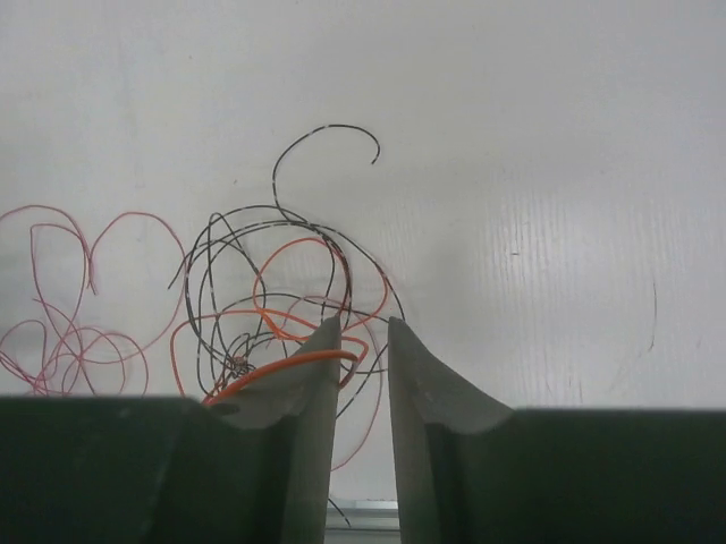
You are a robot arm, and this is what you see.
Looking at point (x=616, y=59) and point (x=36, y=151), the one further back is point (x=36, y=151).
The straight-line distance between point (x=317, y=91) and point (x=564, y=154) is 8 inches.
The depth offset of point (x=22, y=205) relative to point (x=371, y=192) is 2 inches.
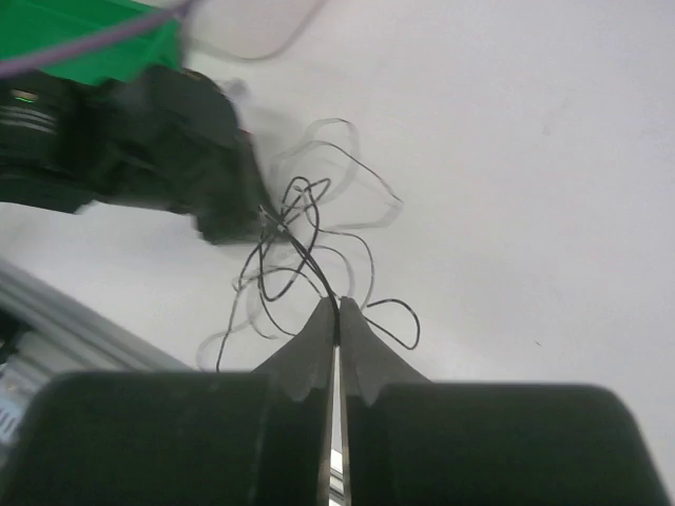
Looking at point (x=456, y=352) and point (x=349, y=156), the one further back is point (x=349, y=156).
The straight-line distance between point (x=149, y=482) and point (x=456, y=352) is 17 inches.
The depth offset of point (x=120, y=42) relative to point (x=533, y=242) is 6 inches.
